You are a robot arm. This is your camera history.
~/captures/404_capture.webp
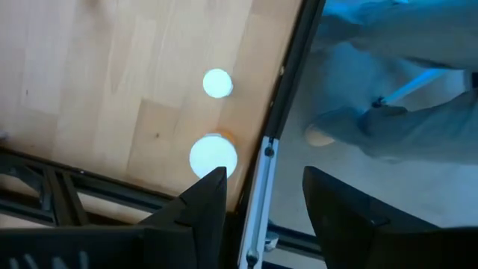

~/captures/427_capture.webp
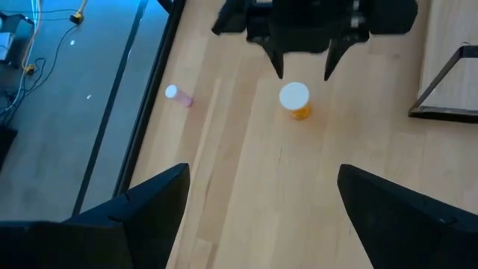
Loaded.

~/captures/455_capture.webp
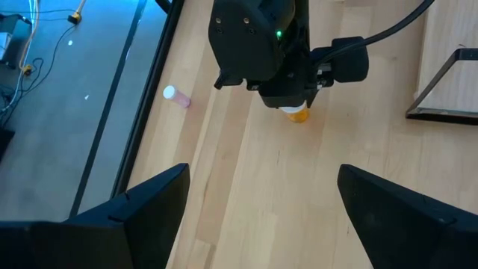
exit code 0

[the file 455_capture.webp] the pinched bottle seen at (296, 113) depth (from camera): 38.5 centimeters
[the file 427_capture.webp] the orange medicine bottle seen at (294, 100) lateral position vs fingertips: right by 7.1 centimeters
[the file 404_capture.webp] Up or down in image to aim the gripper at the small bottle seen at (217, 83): up
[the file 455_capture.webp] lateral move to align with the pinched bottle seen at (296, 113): right by 7.8 centimeters
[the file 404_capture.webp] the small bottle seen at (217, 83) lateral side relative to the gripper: left
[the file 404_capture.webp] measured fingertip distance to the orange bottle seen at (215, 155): 12.3 centimeters
